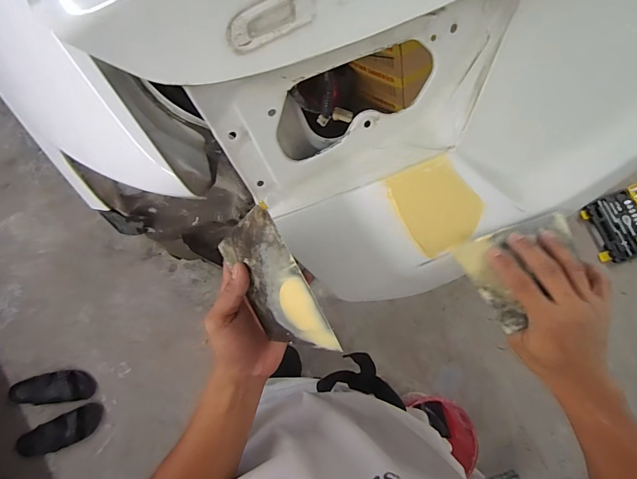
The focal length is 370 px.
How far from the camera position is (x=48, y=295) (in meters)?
1.556

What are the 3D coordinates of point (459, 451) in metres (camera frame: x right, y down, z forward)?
(0.464, 0.693, 1.227)

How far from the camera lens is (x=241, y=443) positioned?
1.283 ft

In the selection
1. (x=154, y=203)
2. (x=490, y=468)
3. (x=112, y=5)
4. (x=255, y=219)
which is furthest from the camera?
(x=490, y=468)

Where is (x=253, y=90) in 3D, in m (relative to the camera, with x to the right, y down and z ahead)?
(-0.056, -0.127, 0.321)

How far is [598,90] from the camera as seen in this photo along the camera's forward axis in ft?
1.417

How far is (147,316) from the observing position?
5.067ft

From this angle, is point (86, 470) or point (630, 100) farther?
point (86, 470)

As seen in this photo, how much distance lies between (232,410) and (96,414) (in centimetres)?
140.1

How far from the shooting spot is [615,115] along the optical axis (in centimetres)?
44.2

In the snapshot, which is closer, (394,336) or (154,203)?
(154,203)

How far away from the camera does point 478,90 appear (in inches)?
14.38

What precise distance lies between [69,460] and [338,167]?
1.723 metres

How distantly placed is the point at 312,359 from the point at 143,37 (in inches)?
54.04

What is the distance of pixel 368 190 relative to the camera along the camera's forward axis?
386 millimetres

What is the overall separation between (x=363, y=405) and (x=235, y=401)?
177 millimetres

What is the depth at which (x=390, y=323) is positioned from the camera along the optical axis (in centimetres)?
147.8

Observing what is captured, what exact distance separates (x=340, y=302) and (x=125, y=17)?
4.292 feet

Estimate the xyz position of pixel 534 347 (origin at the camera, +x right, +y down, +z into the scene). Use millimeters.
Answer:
(211, 105, 366)

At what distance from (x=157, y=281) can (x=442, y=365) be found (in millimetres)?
1211

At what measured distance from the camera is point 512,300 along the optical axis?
1.239ft

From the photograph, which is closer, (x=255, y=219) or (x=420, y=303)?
(x=255, y=219)

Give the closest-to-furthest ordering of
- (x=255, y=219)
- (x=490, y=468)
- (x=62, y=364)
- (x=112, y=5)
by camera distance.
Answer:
(x=112, y=5) < (x=255, y=219) < (x=490, y=468) < (x=62, y=364)
